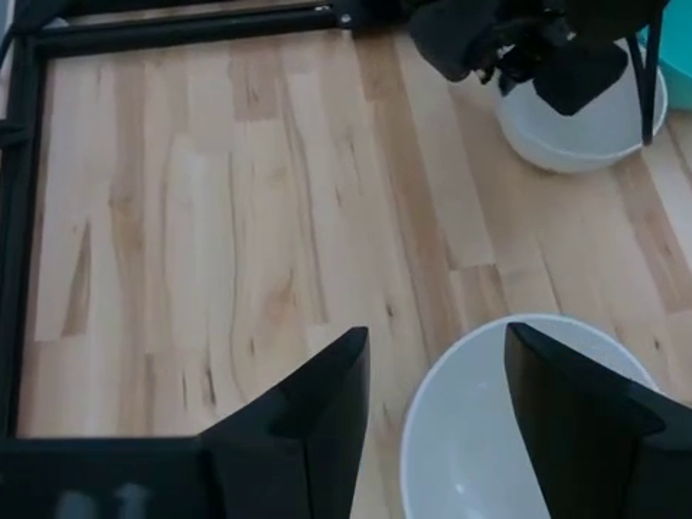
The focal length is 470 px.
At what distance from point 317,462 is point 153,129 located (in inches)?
18.99

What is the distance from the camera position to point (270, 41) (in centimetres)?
51.6

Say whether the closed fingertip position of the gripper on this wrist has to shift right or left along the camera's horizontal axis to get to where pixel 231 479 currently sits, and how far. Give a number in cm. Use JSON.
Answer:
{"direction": "left", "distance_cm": 3.0}

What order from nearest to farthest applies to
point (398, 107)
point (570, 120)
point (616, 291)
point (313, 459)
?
1. point (313, 459)
2. point (616, 291)
3. point (570, 120)
4. point (398, 107)

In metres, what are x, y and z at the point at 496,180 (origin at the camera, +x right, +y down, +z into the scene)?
(0.146, -0.076, 0.441)

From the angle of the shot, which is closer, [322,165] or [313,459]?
[313,459]

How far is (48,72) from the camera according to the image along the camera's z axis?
509mm

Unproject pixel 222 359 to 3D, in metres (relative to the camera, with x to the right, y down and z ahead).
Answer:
(-0.100, 0.082, 0.394)

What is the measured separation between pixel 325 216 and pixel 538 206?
20.2 centimetres

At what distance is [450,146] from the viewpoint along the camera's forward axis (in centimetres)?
45.7

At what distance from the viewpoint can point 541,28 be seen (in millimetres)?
316

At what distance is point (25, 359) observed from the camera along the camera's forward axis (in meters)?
0.40

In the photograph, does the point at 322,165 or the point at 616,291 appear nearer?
the point at 616,291

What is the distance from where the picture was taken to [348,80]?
492 mm

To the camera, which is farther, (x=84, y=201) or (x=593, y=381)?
(x=84, y=201)

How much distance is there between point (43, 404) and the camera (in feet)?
1.27

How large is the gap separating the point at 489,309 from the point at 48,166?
0.43 meters

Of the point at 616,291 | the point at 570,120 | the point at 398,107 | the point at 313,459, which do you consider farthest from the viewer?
the point at 398,107

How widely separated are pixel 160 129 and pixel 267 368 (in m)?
0.26

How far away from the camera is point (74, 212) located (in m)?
0.45

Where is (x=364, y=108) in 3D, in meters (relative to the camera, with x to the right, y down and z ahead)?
(0.020, -0.154, 0.478)

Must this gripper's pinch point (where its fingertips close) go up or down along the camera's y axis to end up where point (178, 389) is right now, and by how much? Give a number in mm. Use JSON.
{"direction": "down", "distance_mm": 85}

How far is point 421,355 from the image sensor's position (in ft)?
1.27

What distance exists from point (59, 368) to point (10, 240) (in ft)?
0.41

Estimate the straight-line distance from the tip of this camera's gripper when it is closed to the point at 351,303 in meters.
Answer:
0.30

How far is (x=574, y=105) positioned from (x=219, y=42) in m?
0.38

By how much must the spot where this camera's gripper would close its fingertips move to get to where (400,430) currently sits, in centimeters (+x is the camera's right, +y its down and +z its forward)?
(2.2, 11.6, 25.9)
